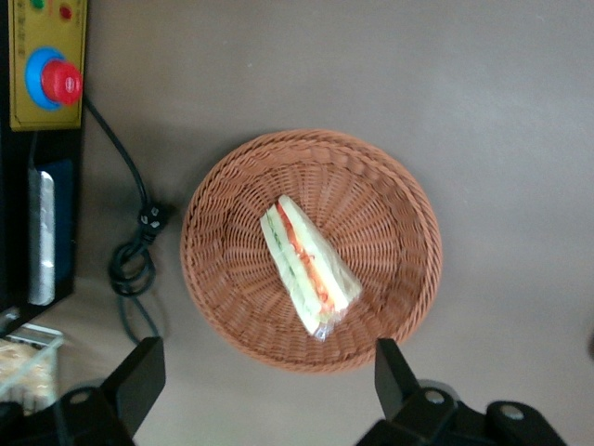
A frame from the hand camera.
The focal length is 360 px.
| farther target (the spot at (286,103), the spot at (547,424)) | the spot at (286,103) |
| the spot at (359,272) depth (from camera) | 0.445 m |
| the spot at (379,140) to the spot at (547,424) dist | 0.353 m |
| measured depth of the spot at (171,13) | 0.392 m |
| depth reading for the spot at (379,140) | 0.411 m |
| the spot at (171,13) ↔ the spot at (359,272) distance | 0.365 m |
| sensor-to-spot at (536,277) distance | 0.442 m |
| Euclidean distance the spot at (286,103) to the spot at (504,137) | 0.246 m |
